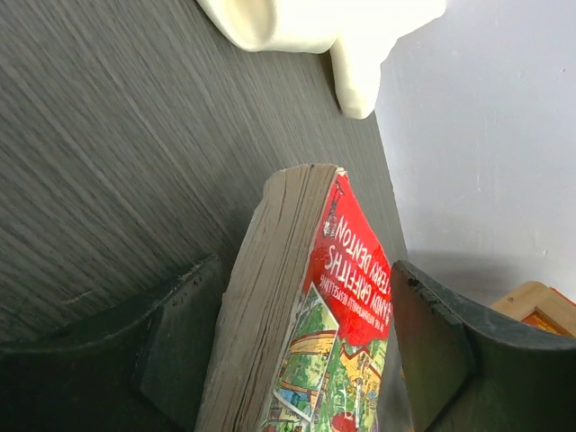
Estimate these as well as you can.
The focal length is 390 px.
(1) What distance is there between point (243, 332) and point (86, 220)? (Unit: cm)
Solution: I'd say 5.6 cm.
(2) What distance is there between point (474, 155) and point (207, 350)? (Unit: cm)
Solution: I'd say 34.0 cm.
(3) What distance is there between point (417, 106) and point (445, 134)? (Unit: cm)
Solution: I'd say 4.1 cm.
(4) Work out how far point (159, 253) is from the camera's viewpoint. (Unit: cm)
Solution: Looks like 13.1 cm.
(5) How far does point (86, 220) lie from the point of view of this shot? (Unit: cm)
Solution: The camera is 10.8 cm from point (86, 220).
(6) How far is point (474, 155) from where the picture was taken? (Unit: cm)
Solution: Somewhere near 37.3 cm.
